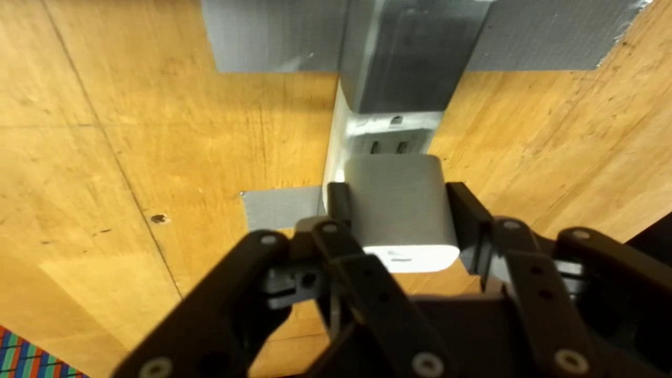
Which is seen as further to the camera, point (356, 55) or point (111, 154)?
point (111, 154)

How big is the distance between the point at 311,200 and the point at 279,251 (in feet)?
0.454

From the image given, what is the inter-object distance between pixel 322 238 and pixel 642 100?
0.223 metres

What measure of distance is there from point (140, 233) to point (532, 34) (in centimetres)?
24.7

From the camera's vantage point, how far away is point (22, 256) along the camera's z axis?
0.245 meters

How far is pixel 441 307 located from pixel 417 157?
9.1 centimetres

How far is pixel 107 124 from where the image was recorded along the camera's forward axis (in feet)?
0.572

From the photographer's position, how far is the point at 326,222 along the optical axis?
0.419ft

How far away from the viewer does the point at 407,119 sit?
0.543 feet

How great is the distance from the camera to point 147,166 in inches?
7.87

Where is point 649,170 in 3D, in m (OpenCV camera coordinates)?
(0.239, -0.016, 0.296)

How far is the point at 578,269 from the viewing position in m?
0.115

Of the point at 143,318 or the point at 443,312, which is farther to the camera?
the point at 143,318

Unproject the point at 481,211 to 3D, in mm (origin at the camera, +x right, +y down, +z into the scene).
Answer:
(53, 7, 141)

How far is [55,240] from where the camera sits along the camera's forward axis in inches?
9.36

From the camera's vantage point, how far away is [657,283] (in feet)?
0.317

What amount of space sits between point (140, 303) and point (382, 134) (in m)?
0.272

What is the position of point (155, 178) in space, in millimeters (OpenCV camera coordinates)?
(-98, -7, 208)

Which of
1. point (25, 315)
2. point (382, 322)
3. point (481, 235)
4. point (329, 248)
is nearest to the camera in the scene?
point (382, 322)

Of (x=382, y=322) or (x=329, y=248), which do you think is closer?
(x=382, y=322)

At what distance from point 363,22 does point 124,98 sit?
107 mm

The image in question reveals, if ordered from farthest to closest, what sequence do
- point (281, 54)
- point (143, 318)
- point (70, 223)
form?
point (143, 318) → point (70, 223) → point (281, 54)

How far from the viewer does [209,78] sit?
0.539 ft
